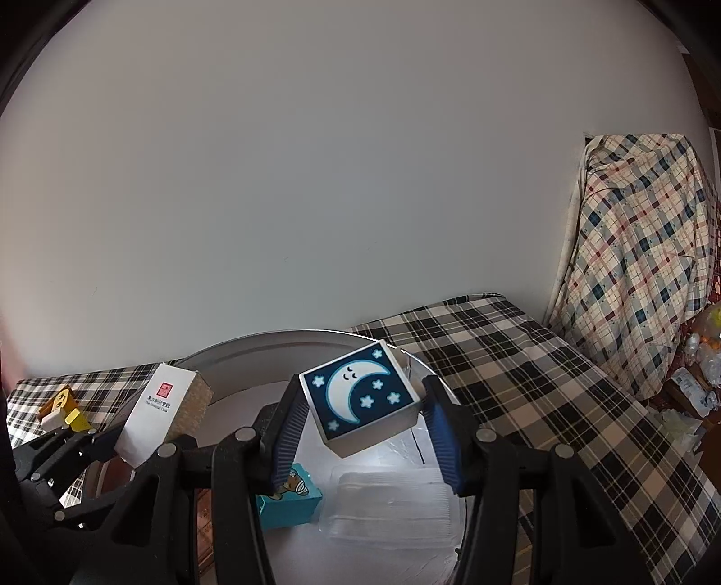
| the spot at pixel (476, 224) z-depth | 363 millimeters. |
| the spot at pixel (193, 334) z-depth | 336 millimeters. |
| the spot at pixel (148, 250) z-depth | 280 millimeters. |
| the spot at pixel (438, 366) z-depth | 277 millimeters. |
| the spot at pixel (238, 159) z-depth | 266 millimeters. |
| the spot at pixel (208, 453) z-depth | 68 millimeters. |
